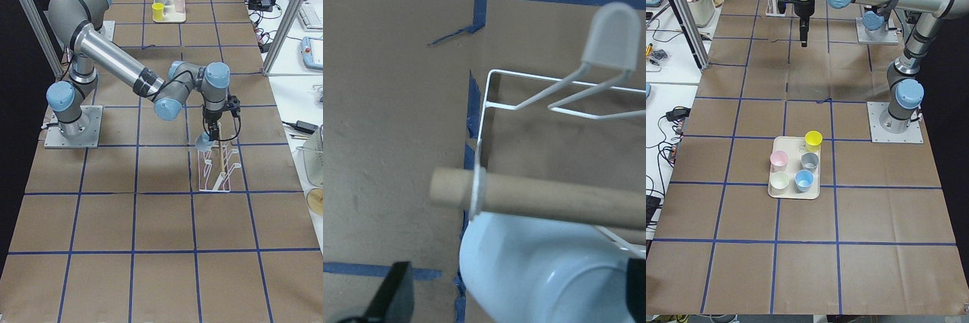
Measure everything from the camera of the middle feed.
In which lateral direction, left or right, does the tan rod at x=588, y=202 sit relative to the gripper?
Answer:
right
